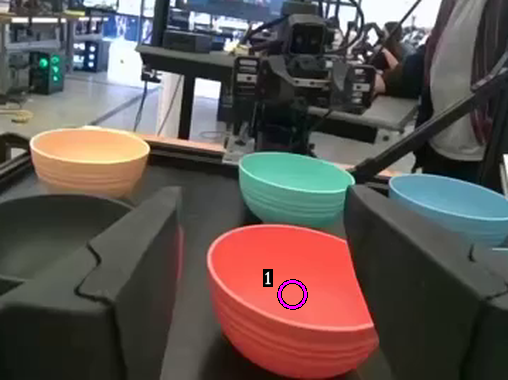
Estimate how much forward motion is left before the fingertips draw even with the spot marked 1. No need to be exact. 24 cm
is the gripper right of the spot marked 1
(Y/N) N
